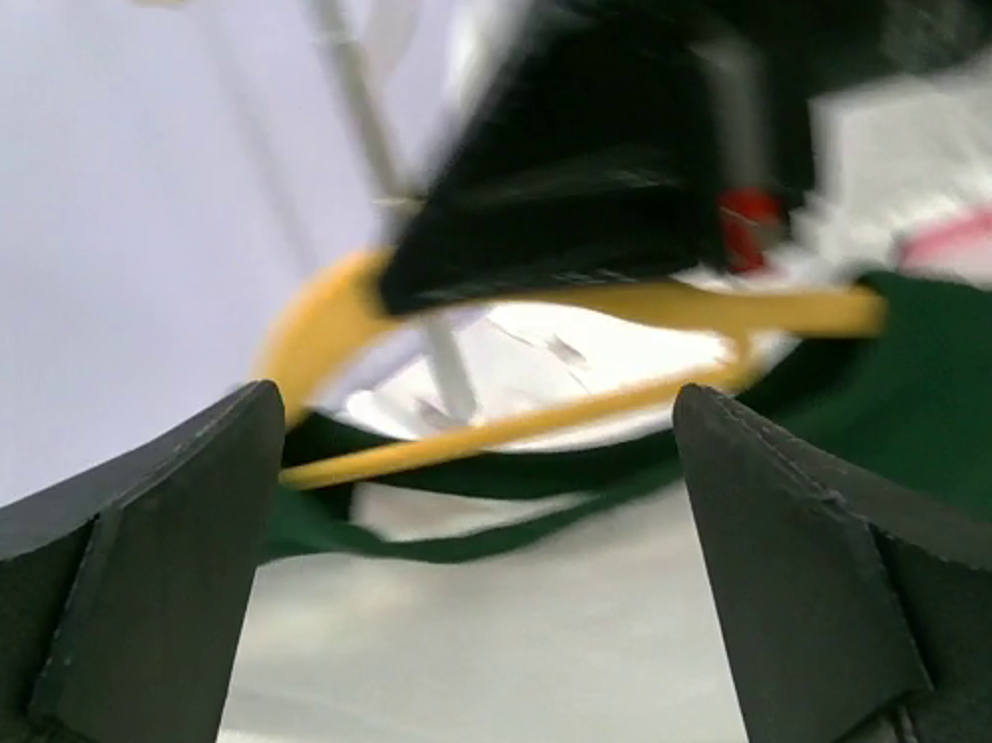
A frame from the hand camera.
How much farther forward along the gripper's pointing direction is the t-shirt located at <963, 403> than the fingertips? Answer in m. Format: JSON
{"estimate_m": 0.036}
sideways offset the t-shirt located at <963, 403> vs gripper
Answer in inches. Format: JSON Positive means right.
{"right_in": 5.1}
